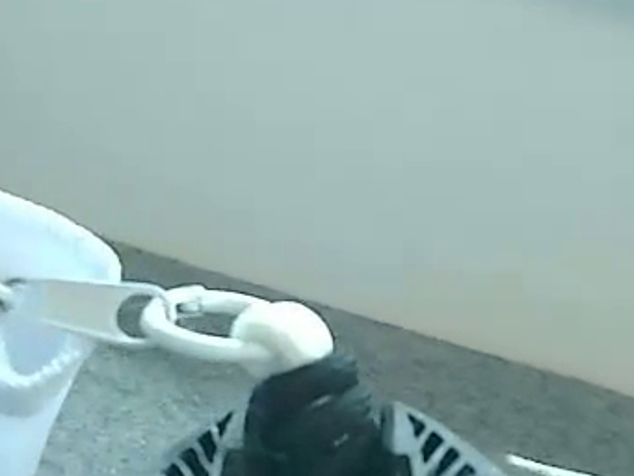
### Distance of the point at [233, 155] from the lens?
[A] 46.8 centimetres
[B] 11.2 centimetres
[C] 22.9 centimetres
[A]

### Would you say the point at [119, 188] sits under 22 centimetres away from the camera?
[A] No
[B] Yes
[A]

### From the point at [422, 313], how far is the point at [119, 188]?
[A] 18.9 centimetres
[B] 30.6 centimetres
[A]

